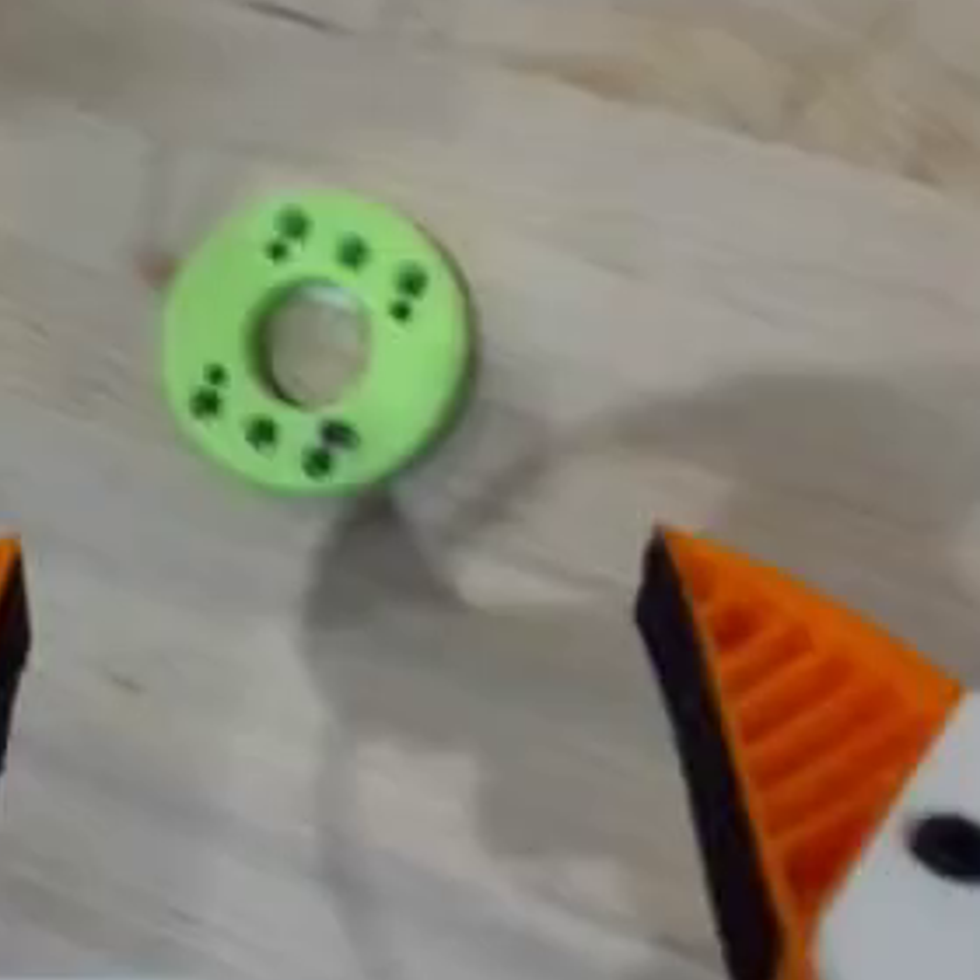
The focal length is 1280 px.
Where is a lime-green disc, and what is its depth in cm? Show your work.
Location: (295, 243)
Opposite edges: (166, 344), (470, 344)
Size in pixels = 470 - 166 = 304 px
Real size ≈ 8.8 cm
Depth = focal length × real size / size in pixels = 1280 × 8.8 / 304 = 37.1 cm
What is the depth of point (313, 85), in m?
0.383
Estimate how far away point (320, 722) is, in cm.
38.7
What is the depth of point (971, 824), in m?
0.108
